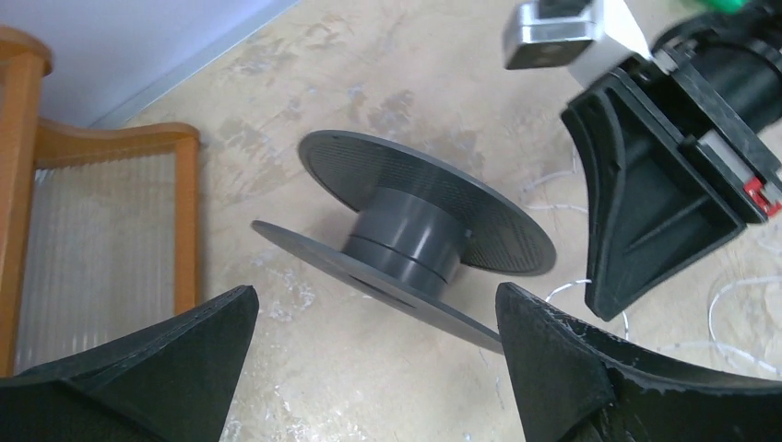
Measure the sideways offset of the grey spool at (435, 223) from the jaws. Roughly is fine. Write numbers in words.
right by thirty-three millimetres
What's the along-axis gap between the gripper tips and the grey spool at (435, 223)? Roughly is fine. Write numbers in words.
ninety-six millimetres
